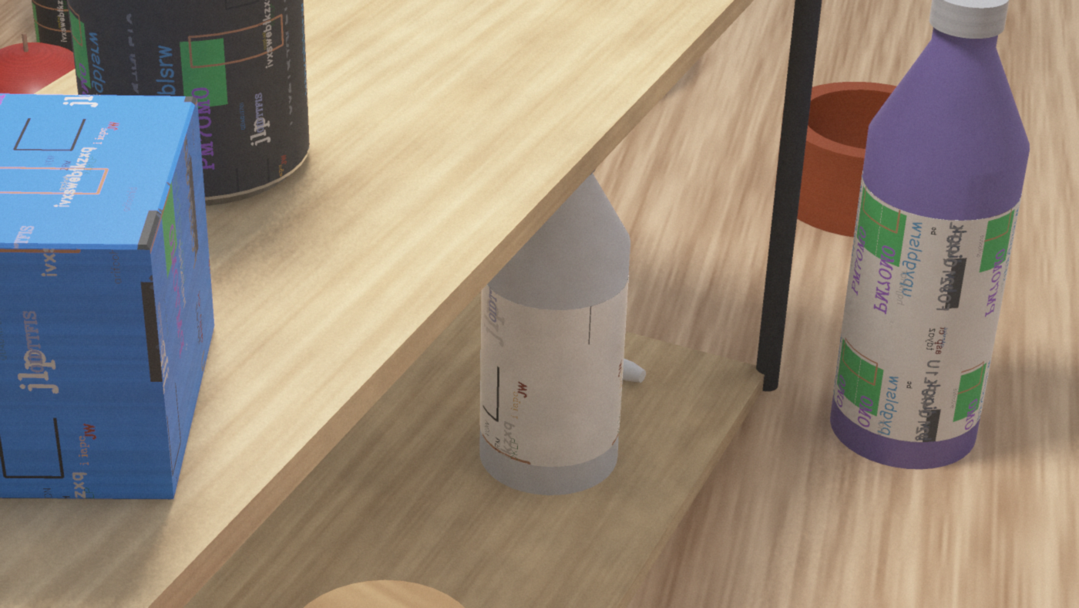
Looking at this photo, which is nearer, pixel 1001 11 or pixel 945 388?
pixel 1001 11

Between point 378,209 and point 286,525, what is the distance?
26.5cm

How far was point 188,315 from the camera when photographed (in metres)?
0.433

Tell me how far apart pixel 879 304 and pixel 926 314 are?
21mm

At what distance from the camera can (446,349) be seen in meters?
0.879

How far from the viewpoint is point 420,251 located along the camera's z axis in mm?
513

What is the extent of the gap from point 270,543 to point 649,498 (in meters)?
0.160

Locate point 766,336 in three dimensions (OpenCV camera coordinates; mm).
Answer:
(105, 15, 858)

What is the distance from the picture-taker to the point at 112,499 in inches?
16.34

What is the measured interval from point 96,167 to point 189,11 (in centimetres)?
9.9

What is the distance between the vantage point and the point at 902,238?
76.8cm

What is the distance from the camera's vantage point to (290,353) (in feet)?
1.534

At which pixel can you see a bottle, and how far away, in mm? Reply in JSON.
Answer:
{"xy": [556, 351], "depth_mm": 747}

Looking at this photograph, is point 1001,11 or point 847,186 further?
point 847,186

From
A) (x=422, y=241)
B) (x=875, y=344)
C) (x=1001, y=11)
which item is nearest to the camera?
(x=422, y=241)

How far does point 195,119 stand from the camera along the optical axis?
0.440 metres

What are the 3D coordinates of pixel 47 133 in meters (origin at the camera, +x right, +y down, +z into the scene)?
(-0.112, -0.039, 0.423)

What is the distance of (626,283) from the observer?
0.756 meters
